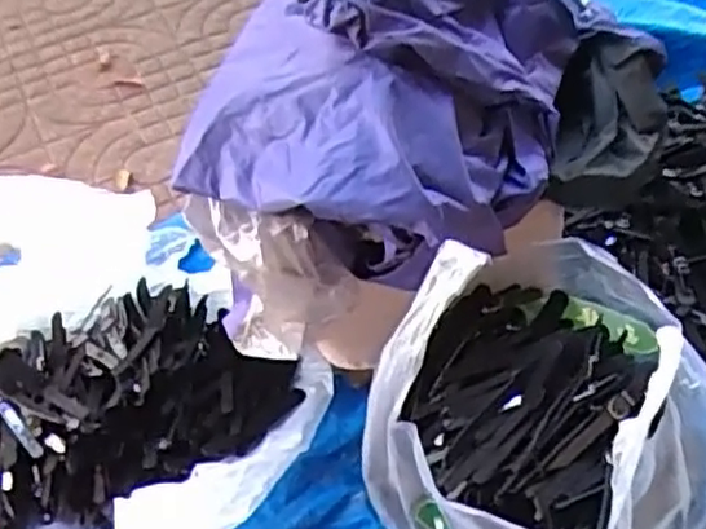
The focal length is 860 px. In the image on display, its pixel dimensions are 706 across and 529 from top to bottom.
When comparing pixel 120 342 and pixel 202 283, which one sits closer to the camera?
pixel 120 342

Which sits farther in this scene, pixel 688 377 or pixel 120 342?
pixel 120 342

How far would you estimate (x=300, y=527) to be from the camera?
824mm

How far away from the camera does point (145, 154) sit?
4.025ft

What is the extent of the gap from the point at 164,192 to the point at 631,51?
639 millimetres

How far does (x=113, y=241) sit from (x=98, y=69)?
443mm

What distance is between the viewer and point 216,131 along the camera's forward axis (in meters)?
0.688

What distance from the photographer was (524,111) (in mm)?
687

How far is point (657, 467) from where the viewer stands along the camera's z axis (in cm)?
62.4

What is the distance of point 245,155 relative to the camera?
2.240ft

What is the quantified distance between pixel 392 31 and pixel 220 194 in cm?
18.6

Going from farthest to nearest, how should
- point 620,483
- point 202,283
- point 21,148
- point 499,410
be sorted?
point 21,148 → point 202,283 → point 499,410 → point 620,483

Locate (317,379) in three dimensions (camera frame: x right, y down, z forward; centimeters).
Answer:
(-3.7, 12.0, 90.5)

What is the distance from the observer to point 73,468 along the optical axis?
80.1 cm

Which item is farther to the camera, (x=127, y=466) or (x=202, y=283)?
(x=202, y=283)

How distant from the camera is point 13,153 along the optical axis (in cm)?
123.9

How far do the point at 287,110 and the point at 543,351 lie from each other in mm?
291

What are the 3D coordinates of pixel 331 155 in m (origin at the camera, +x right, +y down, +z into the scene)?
(-0.016, -0.081, 0.636)

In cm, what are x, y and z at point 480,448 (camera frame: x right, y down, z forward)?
(10.2, 14.6, 68.7)

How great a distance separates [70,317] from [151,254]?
0.359ft

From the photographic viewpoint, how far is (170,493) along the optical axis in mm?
783

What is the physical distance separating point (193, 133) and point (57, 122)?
0.681 meters

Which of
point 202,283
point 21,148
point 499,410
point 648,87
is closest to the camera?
point 499,410
